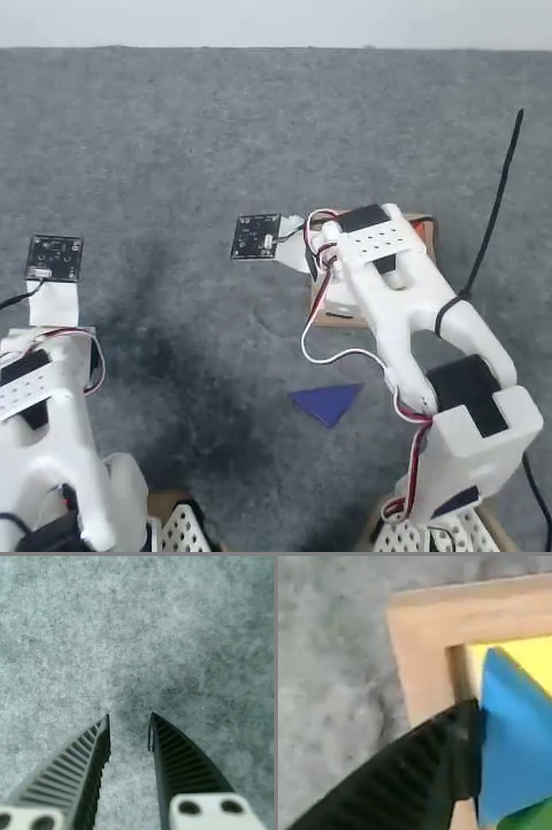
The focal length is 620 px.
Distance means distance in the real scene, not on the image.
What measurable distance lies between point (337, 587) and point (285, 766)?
0.151 ft

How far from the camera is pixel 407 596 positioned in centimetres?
12.6

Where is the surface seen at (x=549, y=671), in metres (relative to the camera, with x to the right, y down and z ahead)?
(0.028, -0.004, 0.127)

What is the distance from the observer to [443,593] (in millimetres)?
124

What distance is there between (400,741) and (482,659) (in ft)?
0.086

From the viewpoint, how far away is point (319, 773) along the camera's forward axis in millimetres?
152

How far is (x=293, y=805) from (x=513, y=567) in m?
0.077

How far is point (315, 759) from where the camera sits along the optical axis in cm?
15.1

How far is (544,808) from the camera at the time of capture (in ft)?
0.473

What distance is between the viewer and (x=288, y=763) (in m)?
0.151

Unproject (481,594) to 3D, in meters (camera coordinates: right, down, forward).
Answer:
(0.013, -0.019, 0.121)

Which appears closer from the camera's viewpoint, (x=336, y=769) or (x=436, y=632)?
(x=436, y=632)

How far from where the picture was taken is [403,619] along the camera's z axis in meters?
0.124

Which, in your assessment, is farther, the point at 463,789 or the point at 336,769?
the point at 336,769

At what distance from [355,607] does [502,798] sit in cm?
5.2

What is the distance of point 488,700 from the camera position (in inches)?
5.03

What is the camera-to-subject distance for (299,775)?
153mm

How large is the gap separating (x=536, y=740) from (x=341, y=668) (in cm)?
4.4

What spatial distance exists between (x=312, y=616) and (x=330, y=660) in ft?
0.035

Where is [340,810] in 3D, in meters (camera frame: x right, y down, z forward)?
(-0.011, 0.017, 0.099)
